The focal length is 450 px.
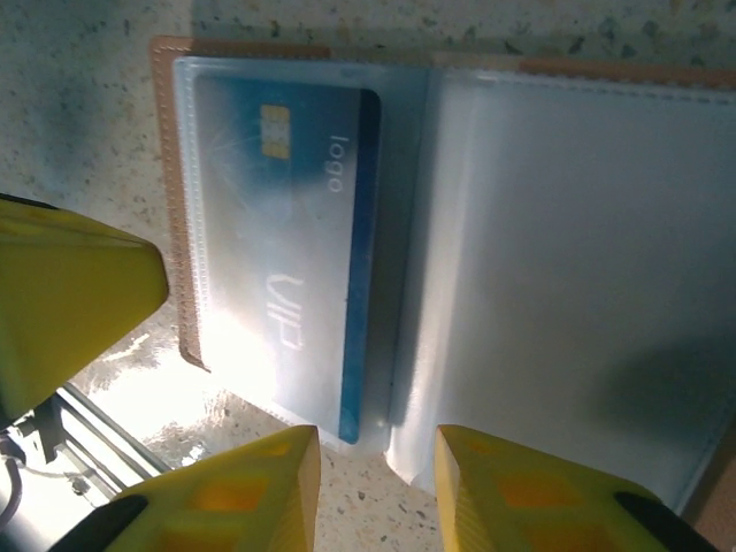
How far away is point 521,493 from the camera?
69 millimetres

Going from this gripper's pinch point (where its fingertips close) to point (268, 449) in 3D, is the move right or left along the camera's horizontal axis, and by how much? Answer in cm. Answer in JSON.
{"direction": "left", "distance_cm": 1.9}

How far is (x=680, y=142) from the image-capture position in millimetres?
66

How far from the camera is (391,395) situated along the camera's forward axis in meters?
0.115

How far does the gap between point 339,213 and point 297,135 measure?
19 mm

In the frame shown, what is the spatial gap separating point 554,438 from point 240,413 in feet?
0.381

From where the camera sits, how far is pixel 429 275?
9.3 cm

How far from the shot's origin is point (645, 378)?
78 mm

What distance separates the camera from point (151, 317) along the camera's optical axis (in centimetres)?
18.0

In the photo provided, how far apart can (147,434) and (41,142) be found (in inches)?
5.44

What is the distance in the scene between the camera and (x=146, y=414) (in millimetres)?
211

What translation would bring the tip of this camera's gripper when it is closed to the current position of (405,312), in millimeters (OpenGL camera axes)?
(7, 27, -10)

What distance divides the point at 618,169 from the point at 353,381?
0.072 meters

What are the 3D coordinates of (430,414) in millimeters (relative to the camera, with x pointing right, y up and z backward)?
(14, -31, -104)

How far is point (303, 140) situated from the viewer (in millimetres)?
94

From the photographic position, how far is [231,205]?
4.47 inches

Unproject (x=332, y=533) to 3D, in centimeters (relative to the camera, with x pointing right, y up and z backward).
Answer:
(-1.3, -9.0, -15.9)

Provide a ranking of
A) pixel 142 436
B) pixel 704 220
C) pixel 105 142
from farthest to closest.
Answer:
pixel 142 436, pixel 105 142, pixel 704 220

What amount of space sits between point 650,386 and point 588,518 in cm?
3.2

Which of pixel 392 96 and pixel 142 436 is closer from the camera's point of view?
pixel 392 96

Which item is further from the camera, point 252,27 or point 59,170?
point 59,170

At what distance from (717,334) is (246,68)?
0.102m

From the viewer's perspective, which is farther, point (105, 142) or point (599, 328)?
point (105, 142)

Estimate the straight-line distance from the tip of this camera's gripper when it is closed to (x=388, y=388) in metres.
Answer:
0.022

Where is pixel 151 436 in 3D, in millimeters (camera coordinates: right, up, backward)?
(-105, -75, -216)

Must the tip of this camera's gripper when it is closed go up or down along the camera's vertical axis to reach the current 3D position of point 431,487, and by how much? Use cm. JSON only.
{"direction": "down", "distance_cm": 1.8}

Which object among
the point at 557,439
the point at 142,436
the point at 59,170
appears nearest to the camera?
the point at 557,439
